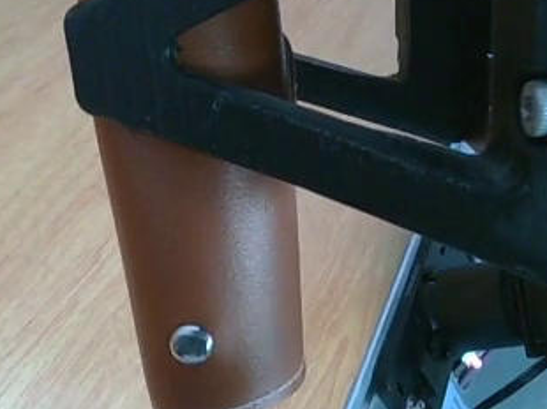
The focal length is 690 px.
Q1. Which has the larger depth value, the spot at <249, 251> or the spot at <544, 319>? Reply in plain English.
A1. Farther: the spot at <544, 319>

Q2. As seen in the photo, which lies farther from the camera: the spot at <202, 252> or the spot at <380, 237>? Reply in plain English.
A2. It would be the spot at <380, 237>.

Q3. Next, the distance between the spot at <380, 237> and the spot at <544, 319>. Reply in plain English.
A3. Estimated: 12.0 centimetres.

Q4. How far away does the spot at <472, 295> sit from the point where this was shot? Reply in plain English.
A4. Its depth is about 46.7 centimetres.

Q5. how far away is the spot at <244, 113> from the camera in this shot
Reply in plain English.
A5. Depth: 9.4 centimetres.

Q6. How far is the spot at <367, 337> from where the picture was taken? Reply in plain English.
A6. Roughly 44.1 centimetres from the viewpoint.

